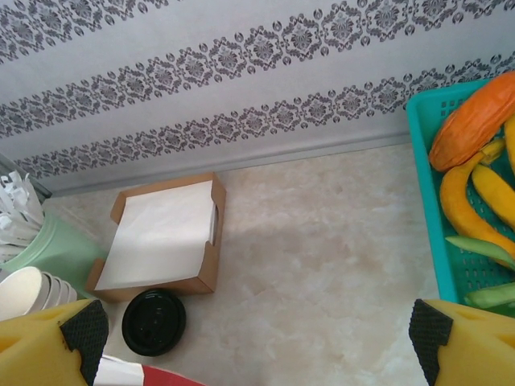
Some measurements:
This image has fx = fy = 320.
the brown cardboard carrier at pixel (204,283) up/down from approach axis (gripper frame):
0.25m down
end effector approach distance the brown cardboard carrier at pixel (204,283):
0.29m
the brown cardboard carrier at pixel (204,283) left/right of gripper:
left
